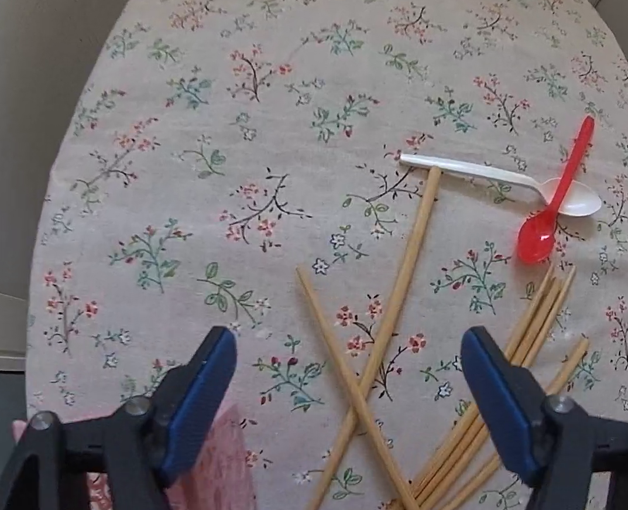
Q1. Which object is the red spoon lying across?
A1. The red spoon is lying across the white spoon.

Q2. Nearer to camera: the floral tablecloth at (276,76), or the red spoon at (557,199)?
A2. the red spoon

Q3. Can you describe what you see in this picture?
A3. Two dark gripper fingers with blue pads reach over a floral cloth on which lie several wooden sticks, two plastic spoons and some pink material at the lower left.

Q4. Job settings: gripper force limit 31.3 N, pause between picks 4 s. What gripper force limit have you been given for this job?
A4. 31.3 N

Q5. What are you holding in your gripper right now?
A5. Nothing that I can see.

